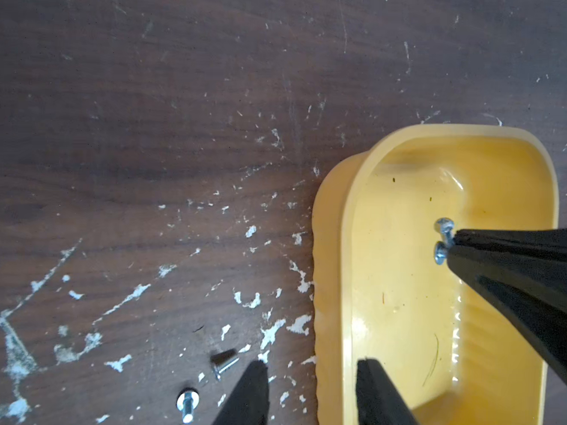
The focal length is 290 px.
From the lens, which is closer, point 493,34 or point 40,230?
point 40,230

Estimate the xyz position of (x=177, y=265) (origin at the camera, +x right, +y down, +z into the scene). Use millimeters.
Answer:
(-59, 28, 170)

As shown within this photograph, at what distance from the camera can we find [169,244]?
0.17 m

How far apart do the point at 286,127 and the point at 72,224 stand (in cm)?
12.3

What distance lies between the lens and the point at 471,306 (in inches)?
9.04

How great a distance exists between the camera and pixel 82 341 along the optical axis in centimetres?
15.9

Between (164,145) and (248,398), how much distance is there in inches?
5.05

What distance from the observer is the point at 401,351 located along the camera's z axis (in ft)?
0.74

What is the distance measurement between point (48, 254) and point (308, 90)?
162 mm

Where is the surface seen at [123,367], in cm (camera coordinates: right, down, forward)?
(-8.7, 7.9, 16.6)

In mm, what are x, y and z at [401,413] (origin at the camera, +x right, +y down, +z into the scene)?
(29, 45, 67)

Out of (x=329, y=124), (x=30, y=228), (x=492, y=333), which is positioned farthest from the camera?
(x=492, y=333)

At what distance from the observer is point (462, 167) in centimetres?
21.4

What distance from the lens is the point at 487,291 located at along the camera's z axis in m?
0.12

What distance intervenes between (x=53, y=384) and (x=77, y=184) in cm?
9.6

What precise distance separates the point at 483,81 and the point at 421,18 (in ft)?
0.26

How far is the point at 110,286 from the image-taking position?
0.527ft

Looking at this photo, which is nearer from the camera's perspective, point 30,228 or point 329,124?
point 30,228

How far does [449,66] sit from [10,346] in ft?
1.04

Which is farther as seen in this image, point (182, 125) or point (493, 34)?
point (493, 34)

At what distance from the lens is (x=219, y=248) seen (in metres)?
0.18

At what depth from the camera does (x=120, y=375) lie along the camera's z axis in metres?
0.17

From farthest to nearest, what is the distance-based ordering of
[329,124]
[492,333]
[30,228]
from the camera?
[492,333] > [329,124] > [30,228]
